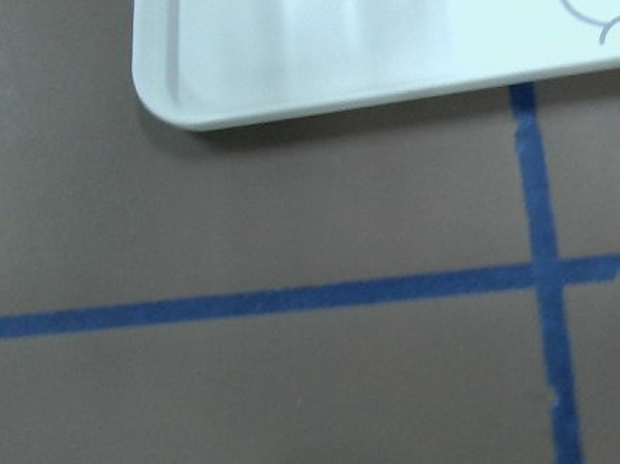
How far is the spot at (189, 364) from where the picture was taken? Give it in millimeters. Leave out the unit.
266
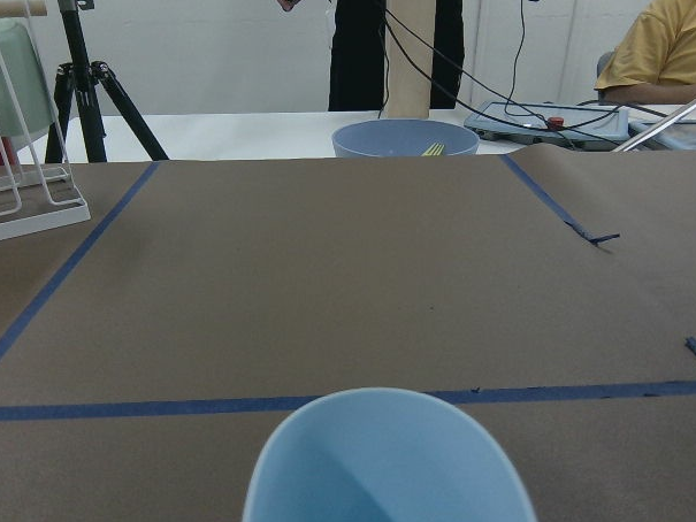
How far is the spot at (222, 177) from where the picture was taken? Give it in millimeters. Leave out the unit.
561
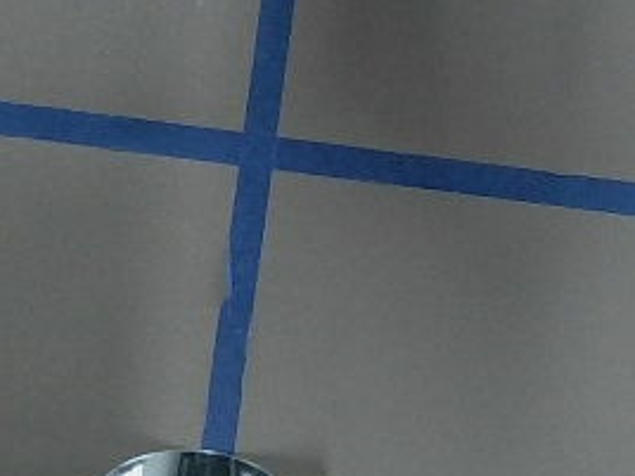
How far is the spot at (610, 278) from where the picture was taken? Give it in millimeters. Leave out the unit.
329
